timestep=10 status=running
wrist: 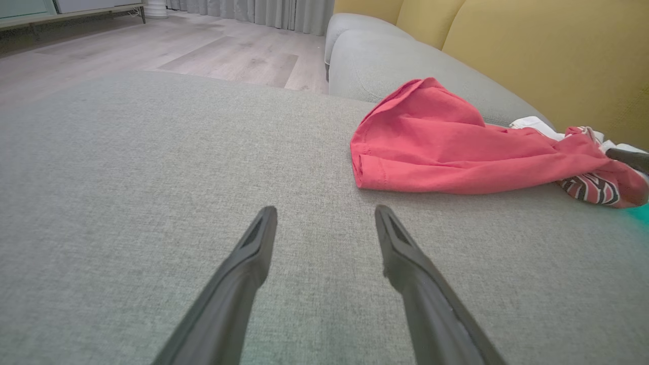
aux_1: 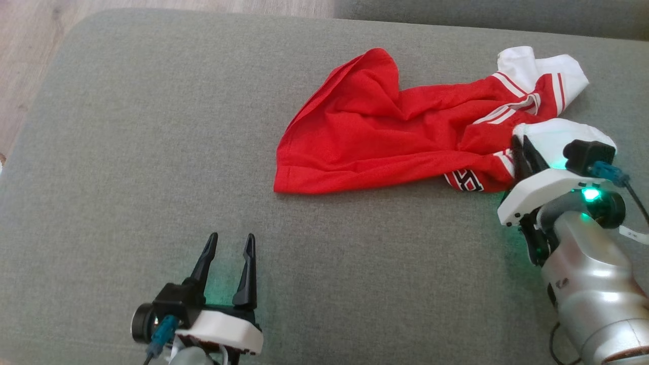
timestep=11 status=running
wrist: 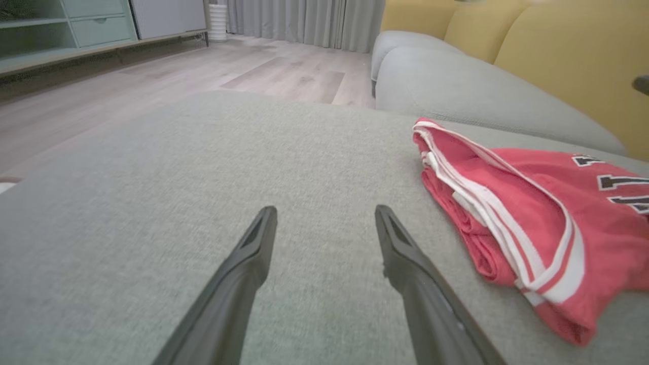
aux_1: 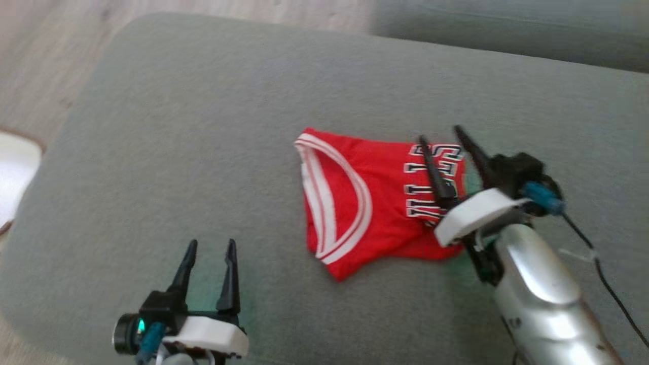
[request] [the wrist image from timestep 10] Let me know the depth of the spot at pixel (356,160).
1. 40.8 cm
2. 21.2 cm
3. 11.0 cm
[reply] 2
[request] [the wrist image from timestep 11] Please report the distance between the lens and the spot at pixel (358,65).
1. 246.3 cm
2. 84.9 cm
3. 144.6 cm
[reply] 1
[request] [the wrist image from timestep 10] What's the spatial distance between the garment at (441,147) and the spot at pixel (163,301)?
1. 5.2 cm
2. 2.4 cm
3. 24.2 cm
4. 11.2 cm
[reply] 3
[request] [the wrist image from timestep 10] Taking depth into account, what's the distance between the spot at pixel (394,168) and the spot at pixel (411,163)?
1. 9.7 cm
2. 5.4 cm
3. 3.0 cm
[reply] 3
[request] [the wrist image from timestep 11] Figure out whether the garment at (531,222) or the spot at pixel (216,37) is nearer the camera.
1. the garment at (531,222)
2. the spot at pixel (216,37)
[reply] 1
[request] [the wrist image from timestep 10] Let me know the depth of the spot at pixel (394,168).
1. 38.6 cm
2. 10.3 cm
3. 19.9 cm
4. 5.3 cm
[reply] 3
